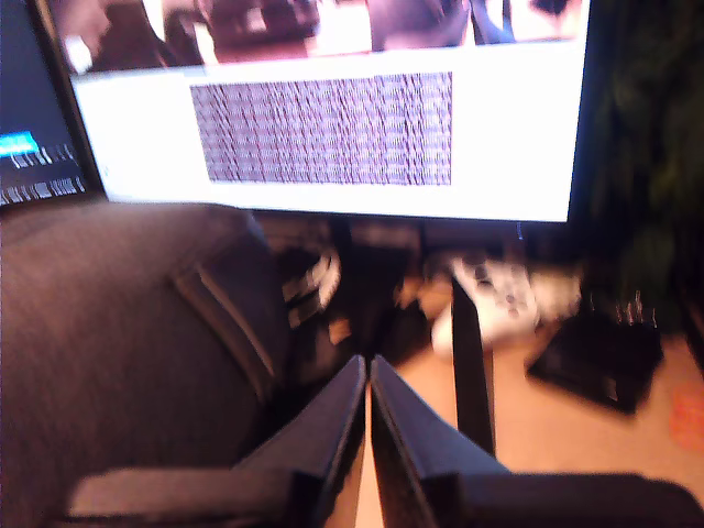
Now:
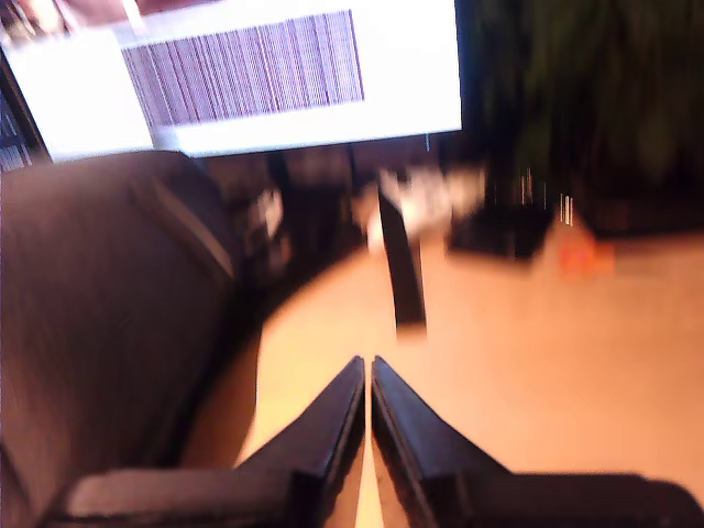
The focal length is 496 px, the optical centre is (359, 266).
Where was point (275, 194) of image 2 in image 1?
[333, 260]
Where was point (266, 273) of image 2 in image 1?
[312, 365]
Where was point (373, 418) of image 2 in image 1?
on the gripper
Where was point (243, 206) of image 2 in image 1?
[298, 272]
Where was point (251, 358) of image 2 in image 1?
hidden
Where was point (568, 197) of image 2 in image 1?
[683, 331]
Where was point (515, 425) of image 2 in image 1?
out of view
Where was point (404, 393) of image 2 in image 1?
on the gripper
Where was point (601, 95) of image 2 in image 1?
out of view
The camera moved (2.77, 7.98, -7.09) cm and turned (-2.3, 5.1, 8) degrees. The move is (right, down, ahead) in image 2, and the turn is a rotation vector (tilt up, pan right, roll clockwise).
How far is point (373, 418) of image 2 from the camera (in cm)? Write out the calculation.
Same point in image 1: it moves with the camera, so can't triangulate
Estimated depth ≈ 11.2 cm
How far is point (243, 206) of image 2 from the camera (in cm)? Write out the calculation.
Same point in image 1: (298, 272)
Lens distortion: small
Without the rotation = (298, 272) rotated by (2.3, -5.1, -8) degrees = (253, 264)
Parallax in y = 264 - 206 = 58 px
Pixels from centre = 264 - 266 = -2 px
Depth = (focal length × move down - pixels from centre × move ahead) / parallax = (496 × 7.98 - (-2) × (-7.09)) / 58 = (3958.08 - 14.18) / 58 = 3943.9 / 58 = 68.0 cm
